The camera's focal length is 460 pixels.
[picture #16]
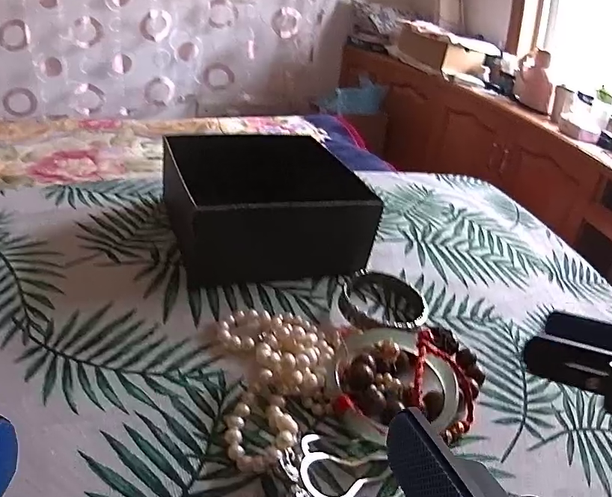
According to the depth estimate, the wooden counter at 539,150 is 4.5 ft from the camera.
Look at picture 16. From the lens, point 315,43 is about 7.1 ft away.
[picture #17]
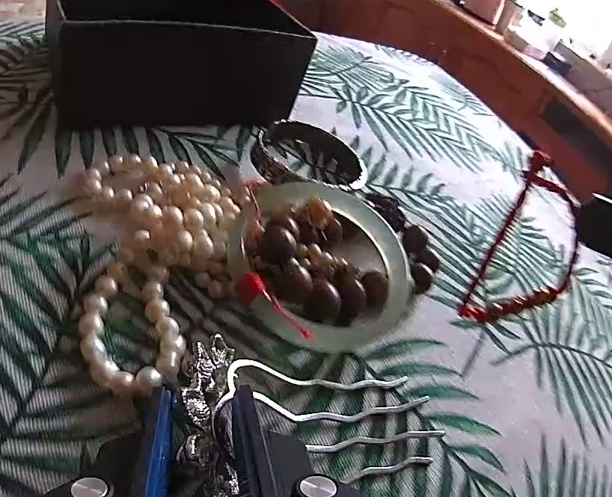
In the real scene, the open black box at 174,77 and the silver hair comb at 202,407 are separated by 0.5 ft, point to point.
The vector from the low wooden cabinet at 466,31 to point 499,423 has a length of 4.8 ft.
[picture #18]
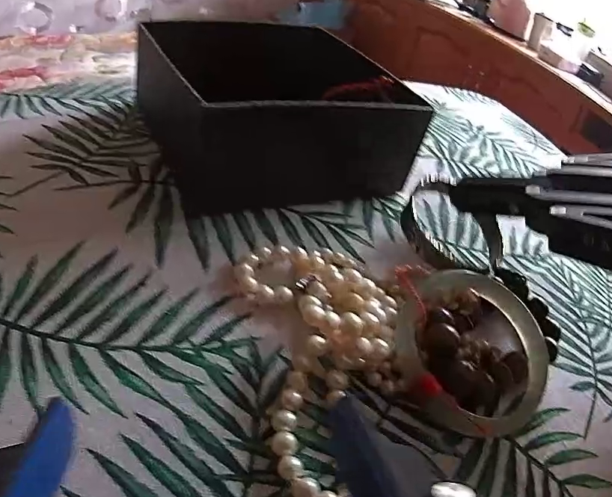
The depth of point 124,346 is 0.5 ft.
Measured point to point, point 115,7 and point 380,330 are 6.8 ft apart.
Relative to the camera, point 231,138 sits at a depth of 0.6 ft.
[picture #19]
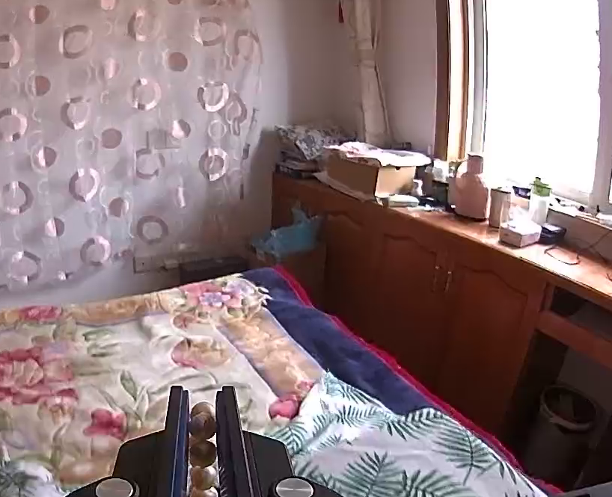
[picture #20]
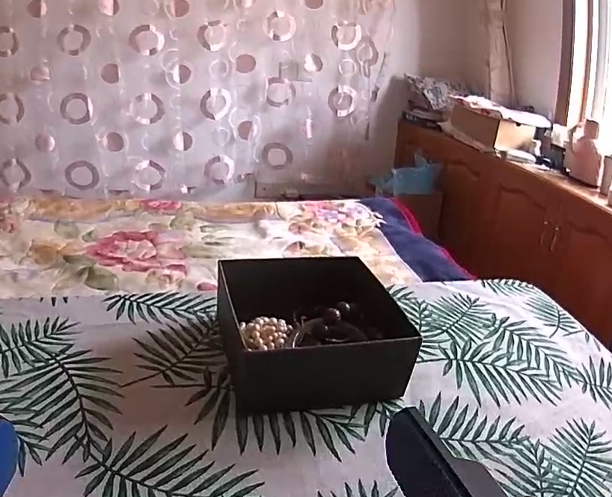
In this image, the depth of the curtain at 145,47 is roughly 6.0 ft.
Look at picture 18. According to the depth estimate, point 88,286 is 0.5 ft from the camera.
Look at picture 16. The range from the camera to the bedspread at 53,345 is 0.7 ft.
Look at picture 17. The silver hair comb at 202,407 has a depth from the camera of 0.4 ft.
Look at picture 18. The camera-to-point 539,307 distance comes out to 0.7 ft.
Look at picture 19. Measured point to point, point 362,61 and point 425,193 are 2.4 ft apart.
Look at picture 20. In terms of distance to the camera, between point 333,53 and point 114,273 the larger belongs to point 333,53.
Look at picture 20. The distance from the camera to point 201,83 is 6.5 ft.
